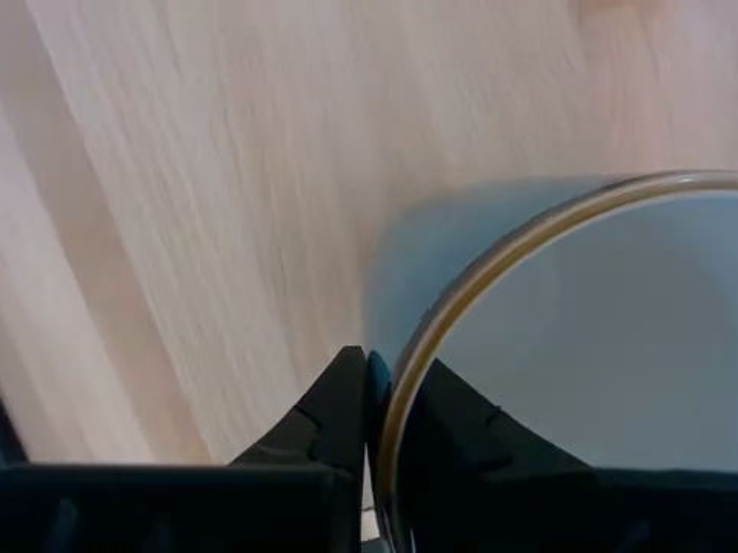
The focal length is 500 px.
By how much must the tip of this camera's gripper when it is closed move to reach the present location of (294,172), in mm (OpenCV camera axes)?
(-54, -91, 230)

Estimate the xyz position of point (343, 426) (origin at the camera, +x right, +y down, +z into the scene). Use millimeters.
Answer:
(-4, 21, 68)

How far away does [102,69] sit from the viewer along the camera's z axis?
0.33 meters

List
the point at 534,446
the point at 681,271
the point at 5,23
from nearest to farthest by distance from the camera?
1. the point at 534,446
2. the point at 681,271
3. the point at 5,23

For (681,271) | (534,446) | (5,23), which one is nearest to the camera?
(534,446)

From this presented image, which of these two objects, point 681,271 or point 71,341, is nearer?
point 681,271

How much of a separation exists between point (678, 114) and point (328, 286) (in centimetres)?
25.4

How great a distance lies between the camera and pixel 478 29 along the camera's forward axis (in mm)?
327

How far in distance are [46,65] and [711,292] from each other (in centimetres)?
40.1

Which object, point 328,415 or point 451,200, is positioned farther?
point 451,200

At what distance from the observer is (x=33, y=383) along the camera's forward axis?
36.0 centimetres

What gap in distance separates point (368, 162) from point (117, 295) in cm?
20.5

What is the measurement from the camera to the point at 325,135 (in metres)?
0.34

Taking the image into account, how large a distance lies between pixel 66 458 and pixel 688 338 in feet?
1.35

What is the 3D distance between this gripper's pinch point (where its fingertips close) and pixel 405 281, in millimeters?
241

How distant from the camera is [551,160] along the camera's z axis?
337mm

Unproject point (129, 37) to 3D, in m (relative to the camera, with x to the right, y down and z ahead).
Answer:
(-0.164, -0.164, 0.329)

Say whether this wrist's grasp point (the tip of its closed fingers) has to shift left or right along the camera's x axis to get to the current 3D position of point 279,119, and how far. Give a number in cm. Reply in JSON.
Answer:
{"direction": "left", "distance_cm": 6.4}

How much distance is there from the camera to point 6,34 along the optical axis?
0.33 metres

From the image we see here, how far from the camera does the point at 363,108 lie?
13.16 inches

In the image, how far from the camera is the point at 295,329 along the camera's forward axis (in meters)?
0.35

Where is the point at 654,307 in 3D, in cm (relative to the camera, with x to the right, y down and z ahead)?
(6.8, 0.8, 12.3)

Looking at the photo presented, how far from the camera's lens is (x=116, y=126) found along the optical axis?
337mm

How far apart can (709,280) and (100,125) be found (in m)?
0.36

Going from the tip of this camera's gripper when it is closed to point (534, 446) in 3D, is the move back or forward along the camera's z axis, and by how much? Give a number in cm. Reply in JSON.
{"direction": "back", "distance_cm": 4.6}

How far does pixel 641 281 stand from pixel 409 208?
0.23 m
